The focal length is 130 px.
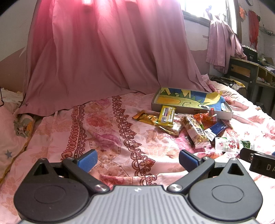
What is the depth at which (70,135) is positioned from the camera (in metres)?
0.379

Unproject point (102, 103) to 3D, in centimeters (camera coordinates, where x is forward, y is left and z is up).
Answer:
(57.9, 17.2, 7.4)

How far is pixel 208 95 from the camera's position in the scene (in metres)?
0.649

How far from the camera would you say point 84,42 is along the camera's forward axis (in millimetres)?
576

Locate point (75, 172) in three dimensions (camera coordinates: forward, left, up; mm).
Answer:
(72, 41, -35)

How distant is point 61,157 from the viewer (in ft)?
0.897

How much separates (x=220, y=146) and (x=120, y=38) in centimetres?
69.3

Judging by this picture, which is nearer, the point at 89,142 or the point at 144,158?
the point at 144,158

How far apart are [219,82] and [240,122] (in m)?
0.470

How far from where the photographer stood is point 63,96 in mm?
568

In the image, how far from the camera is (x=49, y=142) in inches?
12.78

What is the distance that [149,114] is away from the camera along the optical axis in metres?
0.509

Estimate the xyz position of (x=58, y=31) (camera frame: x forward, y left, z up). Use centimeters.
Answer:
(42.6, 39.8, 43.6)

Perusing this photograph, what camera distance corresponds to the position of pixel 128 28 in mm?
607

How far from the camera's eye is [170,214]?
42 millimetres

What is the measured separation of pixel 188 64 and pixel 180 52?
98 millimetres

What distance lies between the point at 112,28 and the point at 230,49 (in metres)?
0.979

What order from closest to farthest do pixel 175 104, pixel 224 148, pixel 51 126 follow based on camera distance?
1. pixel 224 148
2. pixel 51 126
3. pixel 175 104

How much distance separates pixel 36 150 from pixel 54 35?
20.64 inches

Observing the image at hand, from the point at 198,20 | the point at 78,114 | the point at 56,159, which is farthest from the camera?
the point at 198,20

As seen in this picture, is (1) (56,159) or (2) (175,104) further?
(2) (175,104)

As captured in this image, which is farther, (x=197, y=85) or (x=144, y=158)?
(x=197, y=85)

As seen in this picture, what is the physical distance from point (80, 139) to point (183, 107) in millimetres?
396
